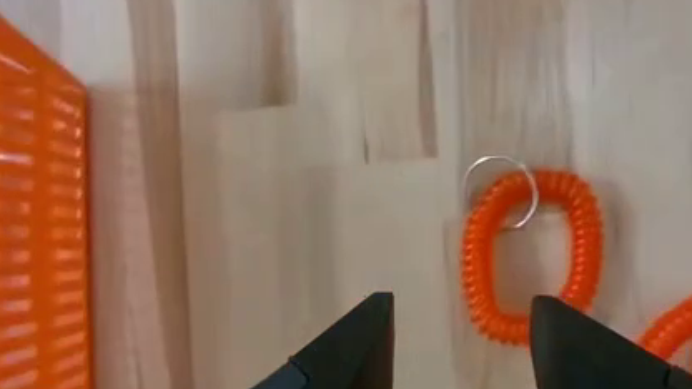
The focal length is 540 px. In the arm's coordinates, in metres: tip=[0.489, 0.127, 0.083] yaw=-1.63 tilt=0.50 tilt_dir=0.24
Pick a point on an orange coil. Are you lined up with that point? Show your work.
Orange coil: at (531, 255)
Spot straight below the gripper: (486, 314)
Gap right in the image ≈ 0.014 m
Gap up in the image ≈ 0.019 m
Image right, in the arm's axes = (cos(yaw), sin(yaw)) = (cos(-1.63), sin(-1.63)) = (-0.059, -0.998)
Image up, in the arm's axes = (-sin(yaw), cos(yaw)) = (0.998, -0.059)
Move = gap right * image right + gap up * image up = 0.014 * (-0.059, -0.998) + 0.019 * (0.998, -0.059) = (0.018, -0.015) m
New position = tip + move = (0.489, 0.127) + (0.018, -0.015) = (0.507, 0.112) m
Length of the move = sqrt(0.018^2 + (-0.015)^2) = 0.023 m
Lined up (within 0.02 m)? 0.023 >= 0.02, so no
